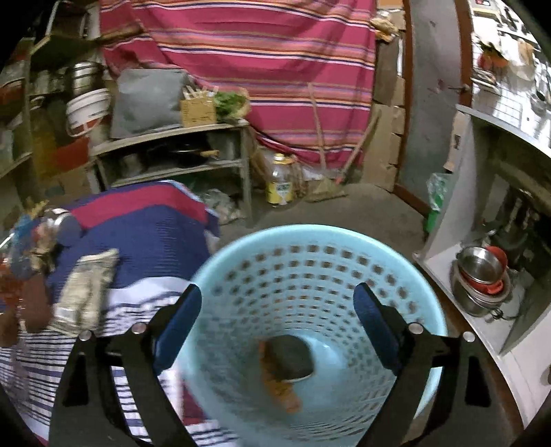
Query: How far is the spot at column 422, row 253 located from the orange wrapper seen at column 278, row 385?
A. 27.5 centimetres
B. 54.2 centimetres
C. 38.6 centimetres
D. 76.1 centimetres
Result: D
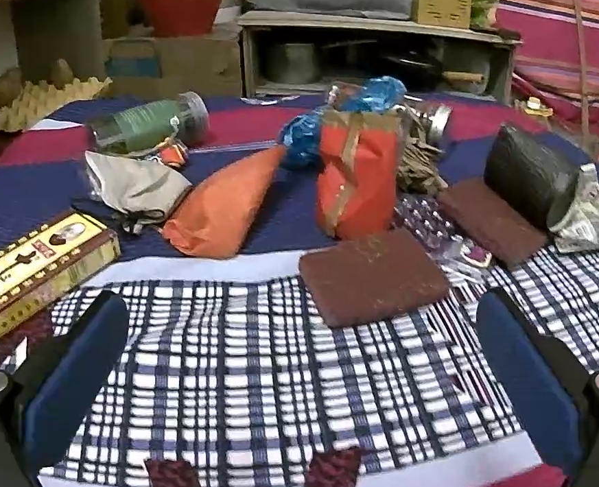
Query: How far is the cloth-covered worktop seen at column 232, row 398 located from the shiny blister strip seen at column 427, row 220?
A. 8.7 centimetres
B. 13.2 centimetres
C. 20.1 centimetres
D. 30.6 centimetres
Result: C
